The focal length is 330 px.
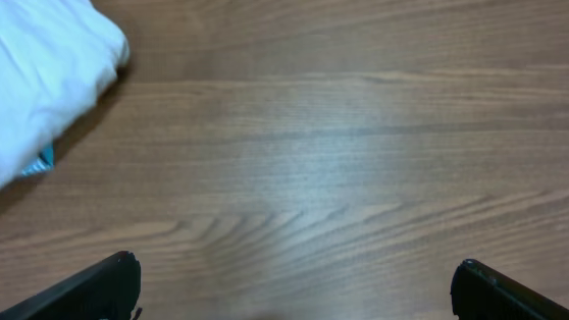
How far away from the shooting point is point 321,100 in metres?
0.397

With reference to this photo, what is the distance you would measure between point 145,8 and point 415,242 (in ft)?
1.401

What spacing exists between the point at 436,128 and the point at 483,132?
0.200ft

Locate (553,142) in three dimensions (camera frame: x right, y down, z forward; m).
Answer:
(0.340, -0.022, 0.400)

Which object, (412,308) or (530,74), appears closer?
(412,308)

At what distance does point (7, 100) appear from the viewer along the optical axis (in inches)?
11.31

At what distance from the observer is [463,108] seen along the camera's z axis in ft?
1.324

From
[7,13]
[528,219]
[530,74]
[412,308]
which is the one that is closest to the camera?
[7,13]

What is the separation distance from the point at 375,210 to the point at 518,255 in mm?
176

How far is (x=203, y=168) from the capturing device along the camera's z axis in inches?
14.79

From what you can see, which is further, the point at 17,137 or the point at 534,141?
the point at 534,141

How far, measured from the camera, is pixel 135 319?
34.4 cm

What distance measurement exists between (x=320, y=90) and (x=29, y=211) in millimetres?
345

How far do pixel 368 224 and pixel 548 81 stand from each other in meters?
0.312

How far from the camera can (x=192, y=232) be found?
0.362m

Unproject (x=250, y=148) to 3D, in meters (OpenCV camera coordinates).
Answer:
(-0.039, -0.014, 0.382)

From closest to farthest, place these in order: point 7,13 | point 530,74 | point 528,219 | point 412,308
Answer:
point 7,13
point 412,308
point 528,219
point 530,74

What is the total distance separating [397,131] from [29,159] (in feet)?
1.270

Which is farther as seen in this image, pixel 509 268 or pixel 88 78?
pixel 509 268

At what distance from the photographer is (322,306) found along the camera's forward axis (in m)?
0.354

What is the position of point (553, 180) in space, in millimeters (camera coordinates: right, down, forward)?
(331, 26, 391)

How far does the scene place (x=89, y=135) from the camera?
0.377 metres

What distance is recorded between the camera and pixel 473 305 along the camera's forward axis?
8.4 centimetres
